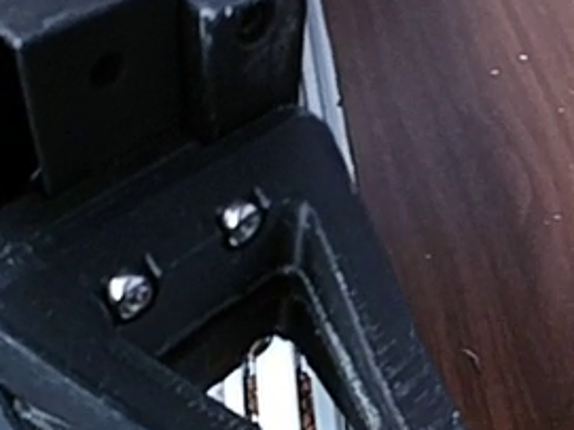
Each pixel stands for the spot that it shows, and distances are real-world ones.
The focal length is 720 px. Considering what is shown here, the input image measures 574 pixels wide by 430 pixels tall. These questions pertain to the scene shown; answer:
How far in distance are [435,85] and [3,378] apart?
38.9cm

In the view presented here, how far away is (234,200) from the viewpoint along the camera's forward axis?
10.9cm

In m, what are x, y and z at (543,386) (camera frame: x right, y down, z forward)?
(0.124, 0.081, 0.325)

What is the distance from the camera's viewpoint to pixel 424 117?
436 mm

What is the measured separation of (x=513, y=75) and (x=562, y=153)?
0.226 ft

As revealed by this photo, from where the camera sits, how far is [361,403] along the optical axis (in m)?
0.10

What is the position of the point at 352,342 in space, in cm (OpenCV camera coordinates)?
(1.0, 1.9, 10.5)

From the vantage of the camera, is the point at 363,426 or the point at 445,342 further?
the point at 445,342

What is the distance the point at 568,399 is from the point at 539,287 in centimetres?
6.2

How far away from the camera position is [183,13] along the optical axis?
0.10m

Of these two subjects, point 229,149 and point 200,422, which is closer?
point 200,422

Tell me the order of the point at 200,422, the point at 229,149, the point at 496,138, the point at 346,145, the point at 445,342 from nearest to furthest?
the point at 200,422 < the point at 229,149 < the point at 445,342 < the point at 496,138 < the point at 346,145

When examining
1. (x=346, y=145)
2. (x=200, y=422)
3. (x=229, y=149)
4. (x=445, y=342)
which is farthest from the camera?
(x=346, y=145)

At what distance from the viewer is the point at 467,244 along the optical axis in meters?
0.38

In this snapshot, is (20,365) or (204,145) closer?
(20,365)

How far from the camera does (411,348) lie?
104 millimetres

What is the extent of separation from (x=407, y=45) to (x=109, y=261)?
41.0 centimetres

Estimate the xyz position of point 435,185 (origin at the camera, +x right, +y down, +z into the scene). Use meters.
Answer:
(0.085, -0.017, 0.407)

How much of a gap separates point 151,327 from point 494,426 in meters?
0.26

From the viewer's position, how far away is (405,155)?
0.42 meters

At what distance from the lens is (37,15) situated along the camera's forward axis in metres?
0.09

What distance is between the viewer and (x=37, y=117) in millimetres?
94
